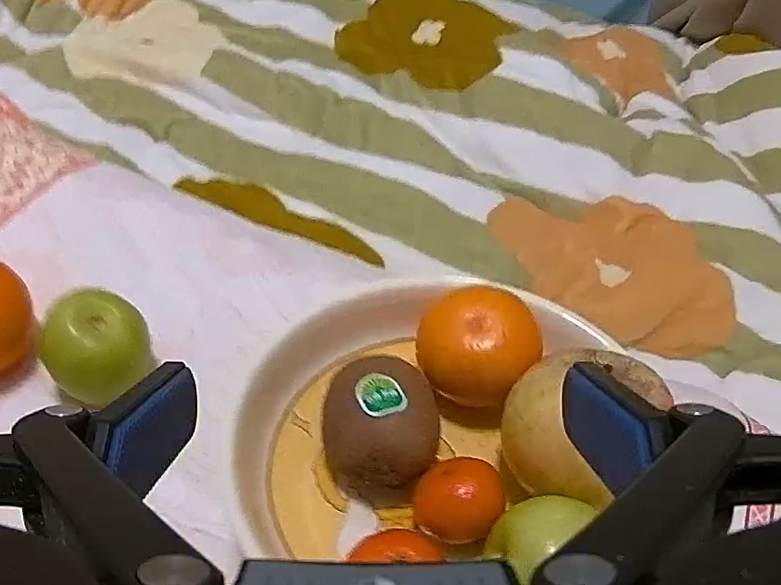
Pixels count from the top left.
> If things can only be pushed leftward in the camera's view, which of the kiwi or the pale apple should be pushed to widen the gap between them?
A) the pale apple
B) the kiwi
B
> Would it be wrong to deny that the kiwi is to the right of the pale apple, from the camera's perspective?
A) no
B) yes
A
